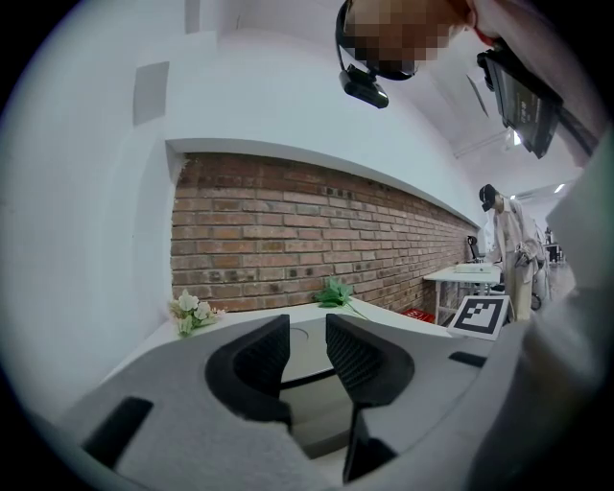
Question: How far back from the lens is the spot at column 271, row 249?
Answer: 60.1 cm

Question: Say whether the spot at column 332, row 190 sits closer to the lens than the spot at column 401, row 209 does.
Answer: yes

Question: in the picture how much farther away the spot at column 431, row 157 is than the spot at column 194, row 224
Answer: 66.5 cm

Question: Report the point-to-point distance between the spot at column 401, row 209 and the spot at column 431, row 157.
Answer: 92.9 cm

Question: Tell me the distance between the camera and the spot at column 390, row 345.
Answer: 5.9 cm

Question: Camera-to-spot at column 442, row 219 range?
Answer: 138.0 cm

